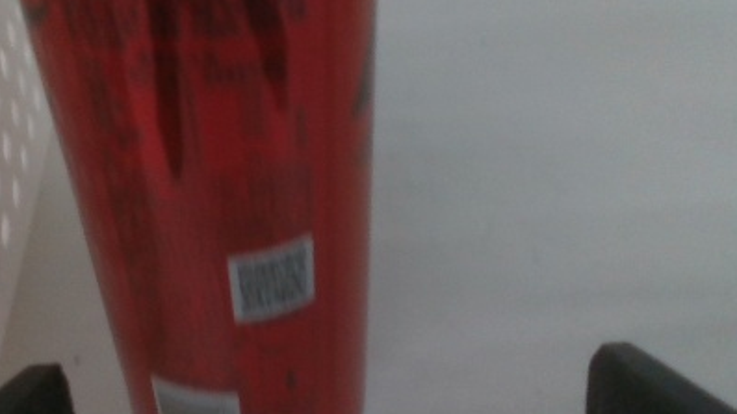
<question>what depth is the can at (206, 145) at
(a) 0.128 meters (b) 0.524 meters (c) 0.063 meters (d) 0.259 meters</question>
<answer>a</answer>
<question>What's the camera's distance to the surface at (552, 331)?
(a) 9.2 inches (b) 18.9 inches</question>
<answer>a</answer>
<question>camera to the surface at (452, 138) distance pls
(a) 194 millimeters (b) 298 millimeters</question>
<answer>b</answer>
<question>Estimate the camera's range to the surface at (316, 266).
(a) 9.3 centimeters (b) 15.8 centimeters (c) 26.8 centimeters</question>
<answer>b</answer>
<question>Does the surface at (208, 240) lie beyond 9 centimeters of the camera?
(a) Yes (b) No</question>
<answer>a</answer>
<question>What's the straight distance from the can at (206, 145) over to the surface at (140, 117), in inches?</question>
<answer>0.4 inches</answer>
